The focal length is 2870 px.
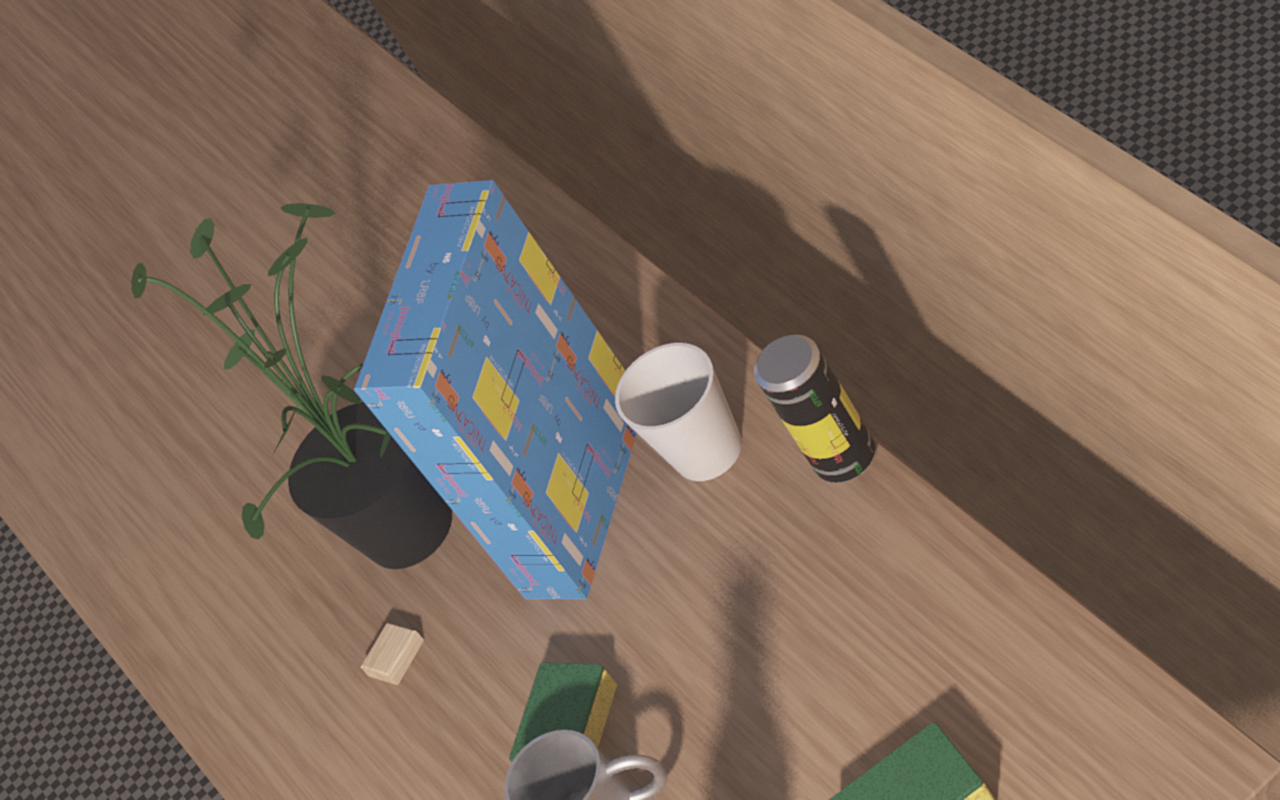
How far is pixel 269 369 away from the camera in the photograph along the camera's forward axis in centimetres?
225.5

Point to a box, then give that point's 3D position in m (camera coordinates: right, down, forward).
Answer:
[501,391], at (-0.106, -0.006, 2.188)

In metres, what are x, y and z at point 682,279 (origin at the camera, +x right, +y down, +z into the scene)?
(0.048, -0.136, 3.242)

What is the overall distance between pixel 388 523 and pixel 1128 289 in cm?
69.2

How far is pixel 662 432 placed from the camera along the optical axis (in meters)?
2.25

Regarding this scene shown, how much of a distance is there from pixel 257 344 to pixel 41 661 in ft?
4.88

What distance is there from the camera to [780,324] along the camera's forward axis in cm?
298.0

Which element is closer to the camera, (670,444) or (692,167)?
(670,444)

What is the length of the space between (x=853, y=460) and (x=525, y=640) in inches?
11.92

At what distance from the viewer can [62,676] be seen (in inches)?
141.31

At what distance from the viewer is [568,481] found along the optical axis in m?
2.27

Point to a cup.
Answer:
[680,410]

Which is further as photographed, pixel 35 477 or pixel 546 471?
pixel 35 477

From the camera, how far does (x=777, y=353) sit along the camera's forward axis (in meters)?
2.18

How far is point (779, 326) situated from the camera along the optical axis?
2992mm

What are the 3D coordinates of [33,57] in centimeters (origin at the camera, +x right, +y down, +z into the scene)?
(-64.7, -36.5, 305.7)

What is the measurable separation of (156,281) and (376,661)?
37.4cm

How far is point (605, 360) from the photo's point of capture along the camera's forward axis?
233.5 centimetres
